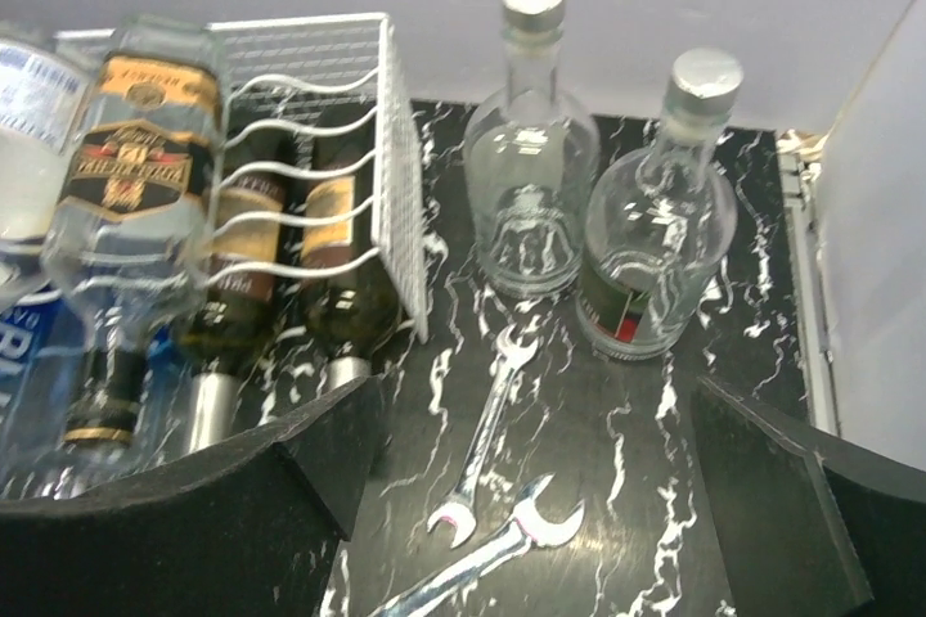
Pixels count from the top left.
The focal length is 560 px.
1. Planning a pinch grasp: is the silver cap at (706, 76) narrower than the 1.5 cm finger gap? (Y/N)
N
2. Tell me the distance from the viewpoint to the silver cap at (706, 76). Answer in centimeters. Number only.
25.2
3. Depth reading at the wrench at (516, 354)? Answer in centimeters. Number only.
44.4
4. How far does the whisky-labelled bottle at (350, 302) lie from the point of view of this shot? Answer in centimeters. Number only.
39.2
